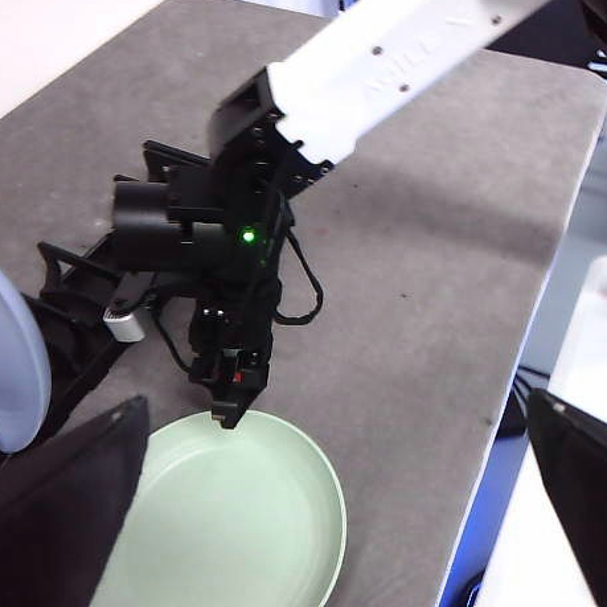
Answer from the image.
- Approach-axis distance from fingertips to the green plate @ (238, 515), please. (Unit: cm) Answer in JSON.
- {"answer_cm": 27.8}
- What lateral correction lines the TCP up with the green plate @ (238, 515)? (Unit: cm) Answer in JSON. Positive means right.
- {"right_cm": -8.2}
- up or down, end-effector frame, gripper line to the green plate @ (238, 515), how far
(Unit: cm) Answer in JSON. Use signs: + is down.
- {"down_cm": 26.9}
